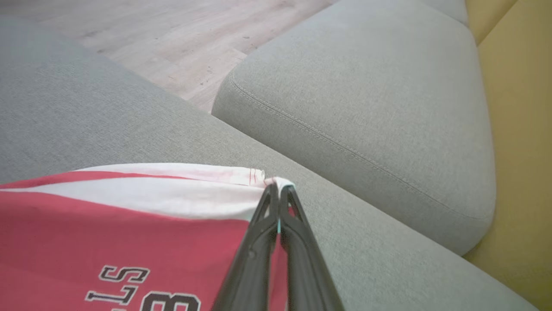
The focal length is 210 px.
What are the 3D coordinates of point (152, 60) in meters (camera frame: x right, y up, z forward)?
(-0.533, 0.486, 0.903)

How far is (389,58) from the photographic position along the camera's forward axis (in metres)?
0.478

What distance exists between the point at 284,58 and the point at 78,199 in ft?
1.299

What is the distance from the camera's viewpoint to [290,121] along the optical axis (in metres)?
0.366

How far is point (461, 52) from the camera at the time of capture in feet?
2.119

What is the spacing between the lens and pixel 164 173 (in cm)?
19.5

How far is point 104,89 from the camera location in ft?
0.889

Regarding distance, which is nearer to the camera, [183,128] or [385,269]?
[385,269]

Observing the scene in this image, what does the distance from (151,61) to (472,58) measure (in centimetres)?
120.7

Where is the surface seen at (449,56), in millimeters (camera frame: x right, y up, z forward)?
(491, 332, 584)

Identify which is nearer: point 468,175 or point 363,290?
point 363,290

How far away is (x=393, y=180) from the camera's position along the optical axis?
335mm

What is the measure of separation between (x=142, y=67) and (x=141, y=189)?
94.1 centimetres

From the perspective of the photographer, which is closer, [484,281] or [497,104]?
[484,281]

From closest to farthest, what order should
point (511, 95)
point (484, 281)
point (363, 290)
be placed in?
point (363, 290), point (484, 281), point (511, 95)

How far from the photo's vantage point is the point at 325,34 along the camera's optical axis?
50.0 cm

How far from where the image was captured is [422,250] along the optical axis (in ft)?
0.784

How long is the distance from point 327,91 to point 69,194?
0.373 m

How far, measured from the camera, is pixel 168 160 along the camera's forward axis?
22.3 cm

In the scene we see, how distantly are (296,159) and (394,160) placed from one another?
0.156 m

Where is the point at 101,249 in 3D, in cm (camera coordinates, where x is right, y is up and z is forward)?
(-12.7, -5.5, 15.1)

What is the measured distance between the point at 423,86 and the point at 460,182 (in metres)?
0.225

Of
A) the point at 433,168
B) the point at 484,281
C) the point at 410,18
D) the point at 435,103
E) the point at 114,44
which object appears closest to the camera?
the point at 484,281
